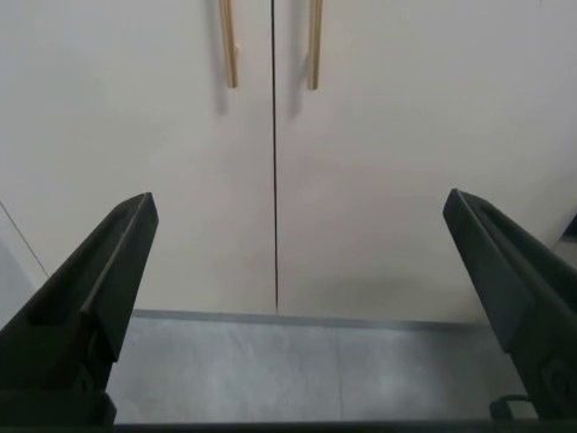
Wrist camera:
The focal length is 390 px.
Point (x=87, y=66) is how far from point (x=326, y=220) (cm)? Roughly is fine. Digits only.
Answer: 32
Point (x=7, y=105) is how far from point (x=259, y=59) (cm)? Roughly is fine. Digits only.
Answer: 29
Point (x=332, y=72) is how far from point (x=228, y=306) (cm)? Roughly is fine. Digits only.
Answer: 42
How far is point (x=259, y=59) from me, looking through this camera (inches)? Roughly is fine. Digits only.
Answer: 15
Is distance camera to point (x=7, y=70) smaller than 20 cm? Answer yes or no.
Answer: no
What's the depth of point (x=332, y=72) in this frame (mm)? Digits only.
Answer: 381
